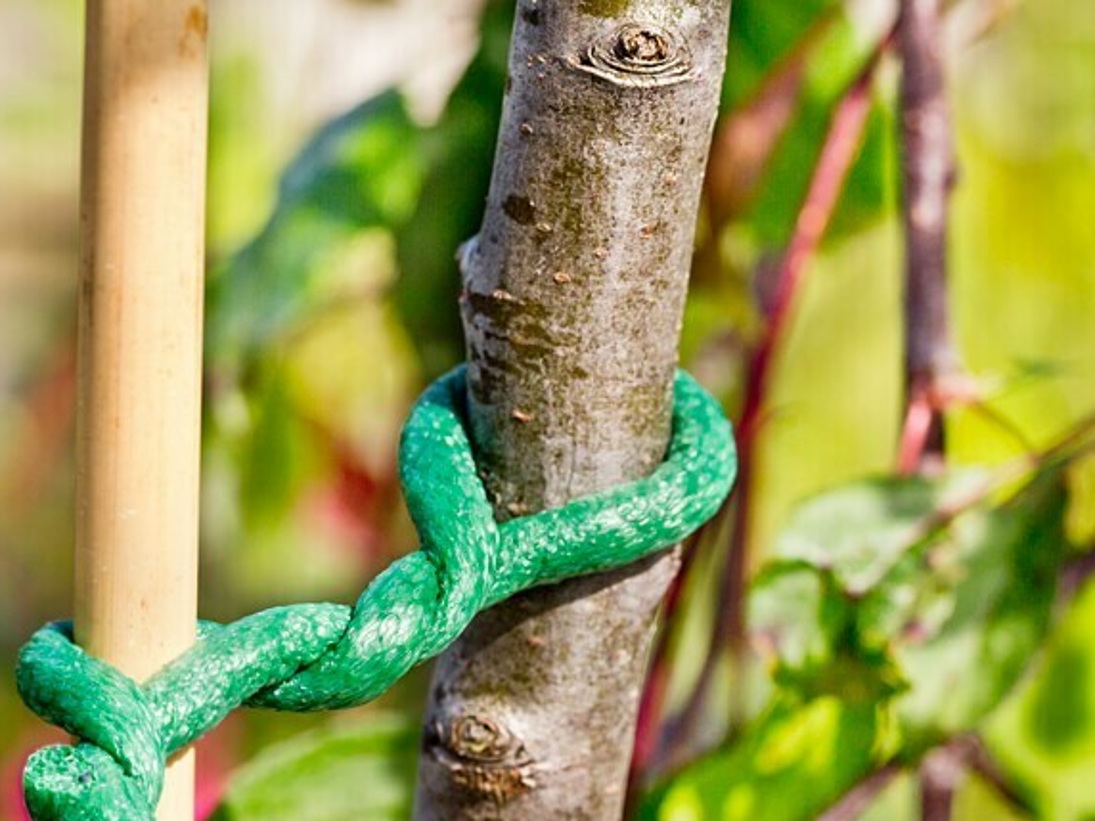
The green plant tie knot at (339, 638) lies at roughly 0.26 m from the camera.
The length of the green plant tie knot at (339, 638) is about 0.08 m.
